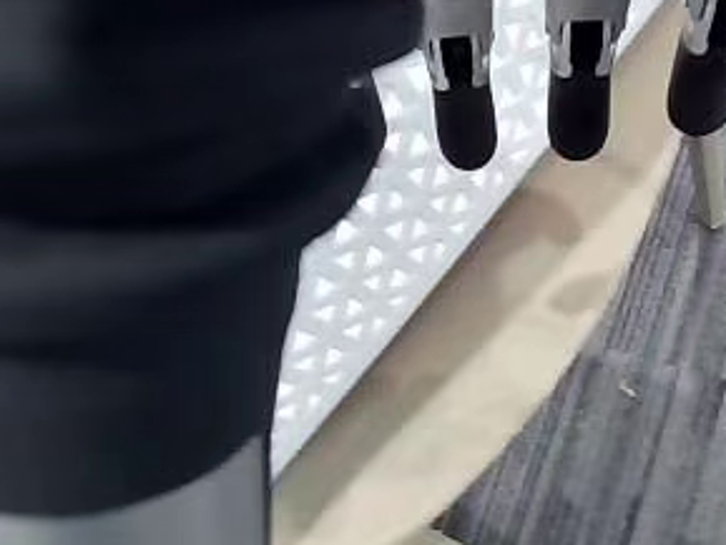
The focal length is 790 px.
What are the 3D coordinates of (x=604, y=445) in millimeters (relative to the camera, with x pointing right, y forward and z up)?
(170, 544, -122)

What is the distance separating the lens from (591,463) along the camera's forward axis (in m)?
0.543

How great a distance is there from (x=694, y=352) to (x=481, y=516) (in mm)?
191

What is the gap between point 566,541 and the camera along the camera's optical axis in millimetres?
528

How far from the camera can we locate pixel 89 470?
5.9 cm

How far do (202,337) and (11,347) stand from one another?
12 mm

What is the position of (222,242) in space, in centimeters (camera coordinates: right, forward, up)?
(-0.9, 5.5, 0.2)

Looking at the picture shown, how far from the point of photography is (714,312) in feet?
1.800

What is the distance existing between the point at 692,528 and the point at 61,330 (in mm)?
527

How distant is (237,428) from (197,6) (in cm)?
3.0

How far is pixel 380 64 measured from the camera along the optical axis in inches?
2.42

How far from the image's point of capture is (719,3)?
132 mm

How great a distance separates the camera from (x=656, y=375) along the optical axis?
54.9 cm

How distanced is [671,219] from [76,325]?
0.601 meters

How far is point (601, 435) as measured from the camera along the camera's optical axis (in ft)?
1.797

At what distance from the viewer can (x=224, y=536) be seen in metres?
0.065

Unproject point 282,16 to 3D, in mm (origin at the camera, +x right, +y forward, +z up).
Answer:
(-5, 51, 16)
